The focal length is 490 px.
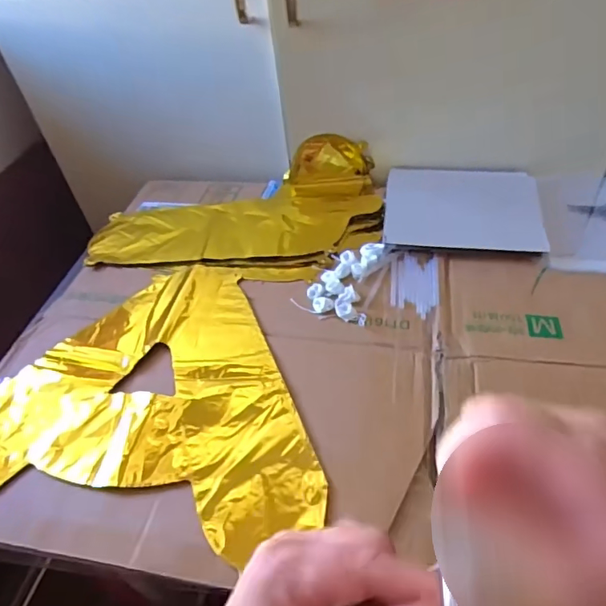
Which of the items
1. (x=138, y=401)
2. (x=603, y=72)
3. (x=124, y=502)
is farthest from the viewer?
(x=603, y=72)

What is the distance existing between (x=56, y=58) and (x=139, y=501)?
827mm

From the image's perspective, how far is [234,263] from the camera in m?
0.651

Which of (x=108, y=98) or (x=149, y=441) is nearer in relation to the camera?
(x=149, y=441)

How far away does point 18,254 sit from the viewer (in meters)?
1.075

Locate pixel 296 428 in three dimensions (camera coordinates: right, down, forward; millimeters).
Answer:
(-6, 118, 461)

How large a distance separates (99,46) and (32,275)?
514 millimetres

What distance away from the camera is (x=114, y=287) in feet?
2.108

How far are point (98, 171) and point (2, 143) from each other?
41.1cm

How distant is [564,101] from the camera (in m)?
0.645

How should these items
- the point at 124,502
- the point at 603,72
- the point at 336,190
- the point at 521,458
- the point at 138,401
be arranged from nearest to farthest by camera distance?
1. the point at 521,458
2. the point at 124,502
3. the point at 138,401
4. the point at 603,72
5. the point at 336,190

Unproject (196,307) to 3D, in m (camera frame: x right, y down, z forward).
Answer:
(-0.126, 0.005, 0.583)

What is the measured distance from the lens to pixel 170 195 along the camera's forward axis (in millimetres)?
805

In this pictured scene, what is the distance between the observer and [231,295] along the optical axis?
1.956ft

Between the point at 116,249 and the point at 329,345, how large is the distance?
354 millimetres

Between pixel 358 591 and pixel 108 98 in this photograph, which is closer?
pixel 358 591

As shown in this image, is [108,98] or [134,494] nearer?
[134,494]

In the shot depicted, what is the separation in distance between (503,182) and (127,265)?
52.9cm

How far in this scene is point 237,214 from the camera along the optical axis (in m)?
0.721

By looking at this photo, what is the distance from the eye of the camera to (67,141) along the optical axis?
95.9 centimetres

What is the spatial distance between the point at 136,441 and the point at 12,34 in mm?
757

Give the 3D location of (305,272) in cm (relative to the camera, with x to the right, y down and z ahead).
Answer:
(0.4, -3.9, 61.9)

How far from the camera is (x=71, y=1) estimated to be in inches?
33.92
